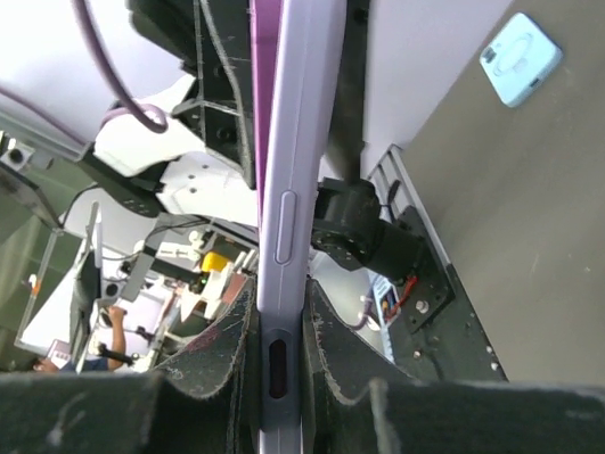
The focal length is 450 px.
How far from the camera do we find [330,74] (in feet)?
0.31

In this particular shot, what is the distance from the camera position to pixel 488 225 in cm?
46.5

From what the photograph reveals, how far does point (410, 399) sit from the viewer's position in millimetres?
34

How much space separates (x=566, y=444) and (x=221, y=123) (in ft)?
0.69

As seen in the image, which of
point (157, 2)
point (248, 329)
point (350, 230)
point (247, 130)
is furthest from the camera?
point (350, 230)

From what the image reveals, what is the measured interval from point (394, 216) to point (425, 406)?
65.5cm

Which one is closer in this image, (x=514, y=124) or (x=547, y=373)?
(x=547, y=373)

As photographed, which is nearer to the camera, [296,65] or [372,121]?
[296,65]

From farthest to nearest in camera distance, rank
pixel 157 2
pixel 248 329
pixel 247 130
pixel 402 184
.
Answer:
pixel 402 184, pixel 157 2, pixel 247 130, pixel 248 329

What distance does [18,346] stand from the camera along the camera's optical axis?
370.6 cm

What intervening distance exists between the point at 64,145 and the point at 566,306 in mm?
794

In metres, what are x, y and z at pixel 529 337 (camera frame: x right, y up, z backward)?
(0.181, -0.088, -0.357)

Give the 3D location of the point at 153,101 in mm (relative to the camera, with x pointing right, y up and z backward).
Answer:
(-144, 121, -426)

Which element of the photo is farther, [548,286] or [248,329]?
[548,286]

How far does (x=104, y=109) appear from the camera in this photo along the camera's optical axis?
30.25 inches

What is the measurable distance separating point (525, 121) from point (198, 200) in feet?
1.24

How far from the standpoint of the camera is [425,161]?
664 millimetres

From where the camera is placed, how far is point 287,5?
9.1 centimetres

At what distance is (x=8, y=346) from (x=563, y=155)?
4.73m

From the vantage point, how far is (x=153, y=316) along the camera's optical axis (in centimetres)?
353.1

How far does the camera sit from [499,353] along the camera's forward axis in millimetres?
378

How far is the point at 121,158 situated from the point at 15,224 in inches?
159.31

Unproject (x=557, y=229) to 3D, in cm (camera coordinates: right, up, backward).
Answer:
(21.7, -0.2, -37.9)
